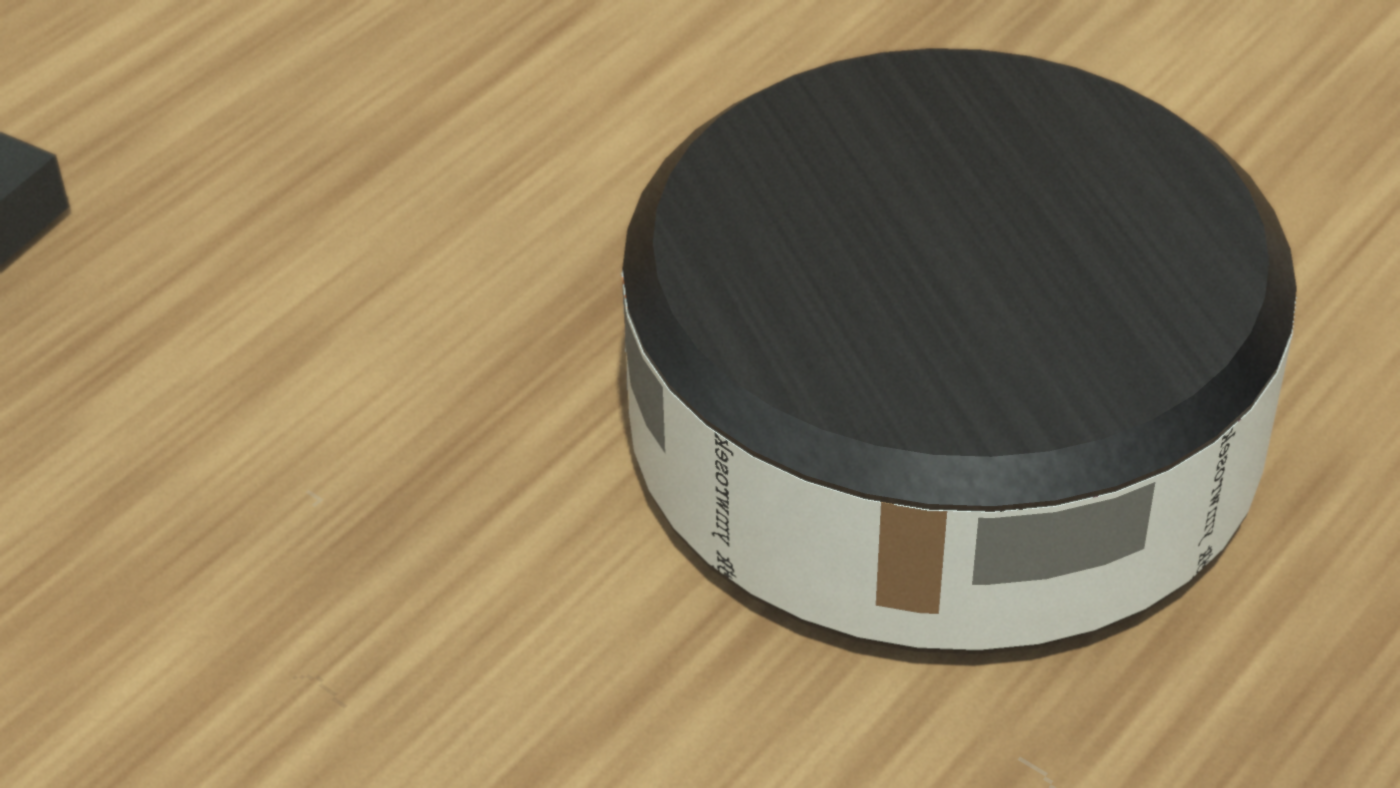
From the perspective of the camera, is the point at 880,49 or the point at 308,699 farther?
the point at 880,49

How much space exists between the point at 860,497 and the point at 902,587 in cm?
1.5

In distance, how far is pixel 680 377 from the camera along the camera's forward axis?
29.7cm

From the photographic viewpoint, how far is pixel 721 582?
31.6 cm

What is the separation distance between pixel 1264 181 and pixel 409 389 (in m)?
0.13

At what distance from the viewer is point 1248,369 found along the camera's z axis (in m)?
0.29

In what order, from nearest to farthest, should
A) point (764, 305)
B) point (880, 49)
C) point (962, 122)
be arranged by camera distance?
point (764, 305) → point (962, 122) → point (880, 49)

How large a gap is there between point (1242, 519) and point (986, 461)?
50 millimetres

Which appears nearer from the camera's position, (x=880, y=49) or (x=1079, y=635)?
(x=1079, y=635)

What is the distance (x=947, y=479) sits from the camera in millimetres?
283

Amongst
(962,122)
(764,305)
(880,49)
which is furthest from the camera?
(880,49)

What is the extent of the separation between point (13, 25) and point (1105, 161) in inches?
7.36

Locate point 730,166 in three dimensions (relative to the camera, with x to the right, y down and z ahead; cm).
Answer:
(0.4, -3.0, 32.0)

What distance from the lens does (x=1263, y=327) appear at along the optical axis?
0.980 feet

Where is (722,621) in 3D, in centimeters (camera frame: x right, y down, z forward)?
(0.3, 2.9, 31.1)

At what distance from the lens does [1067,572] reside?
0.29 meters

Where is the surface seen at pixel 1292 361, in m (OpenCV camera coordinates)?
(0.082, -0.005, 0.343)

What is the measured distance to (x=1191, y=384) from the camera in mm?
290

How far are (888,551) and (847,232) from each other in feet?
0.14

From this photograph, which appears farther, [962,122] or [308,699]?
[962,122]

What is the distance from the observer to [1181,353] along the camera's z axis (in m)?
0.29

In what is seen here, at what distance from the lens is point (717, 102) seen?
1.264 ft

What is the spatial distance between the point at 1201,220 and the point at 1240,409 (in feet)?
0.10
